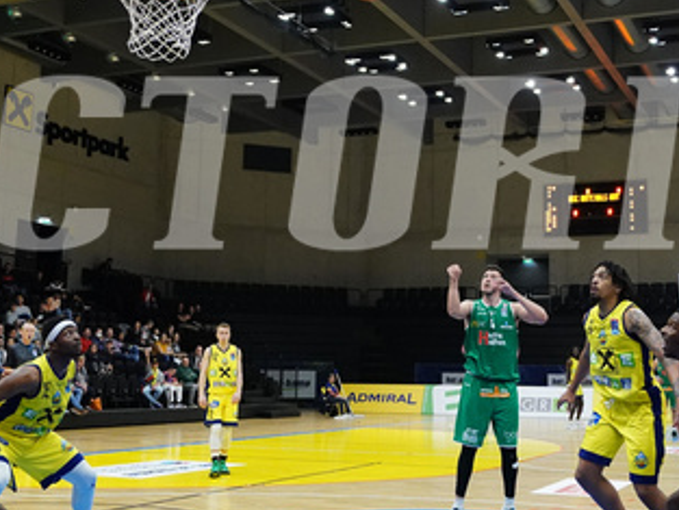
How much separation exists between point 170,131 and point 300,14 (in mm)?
13106

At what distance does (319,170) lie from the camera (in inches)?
1422

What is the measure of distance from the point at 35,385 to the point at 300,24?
17.6 meters

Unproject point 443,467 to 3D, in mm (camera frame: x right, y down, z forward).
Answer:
(1423, 2877, 14288)

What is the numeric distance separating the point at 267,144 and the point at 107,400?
1644cm

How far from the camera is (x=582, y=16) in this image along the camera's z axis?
2250 cm

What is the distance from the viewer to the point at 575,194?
3035cm

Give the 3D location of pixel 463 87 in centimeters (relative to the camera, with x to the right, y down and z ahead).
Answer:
(359, -486, 2960)

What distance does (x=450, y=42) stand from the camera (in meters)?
25.8

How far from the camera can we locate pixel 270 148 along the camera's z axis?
36.3m

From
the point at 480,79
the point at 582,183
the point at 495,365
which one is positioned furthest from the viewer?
the point at 582,183

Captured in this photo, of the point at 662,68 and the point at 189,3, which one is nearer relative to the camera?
the point at 189,3

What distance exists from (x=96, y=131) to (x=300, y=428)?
13.4m

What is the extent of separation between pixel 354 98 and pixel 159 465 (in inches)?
731

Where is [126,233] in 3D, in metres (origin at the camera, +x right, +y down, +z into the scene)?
(-6.73, -0.71, 32.89)

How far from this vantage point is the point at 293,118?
32949mm

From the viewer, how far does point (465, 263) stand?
119 ft

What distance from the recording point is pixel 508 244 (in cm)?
3559

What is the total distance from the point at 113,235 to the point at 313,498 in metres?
22.8

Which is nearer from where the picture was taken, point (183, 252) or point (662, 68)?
point (662, 68)

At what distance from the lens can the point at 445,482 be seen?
12.3 metres

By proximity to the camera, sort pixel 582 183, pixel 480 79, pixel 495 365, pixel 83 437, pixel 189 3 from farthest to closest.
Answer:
pixel 582 183 → pixel 480 79 → pixel 83 437 → pixel 189 3 → pixel 495 365

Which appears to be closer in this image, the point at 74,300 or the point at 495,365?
the point at 495,365
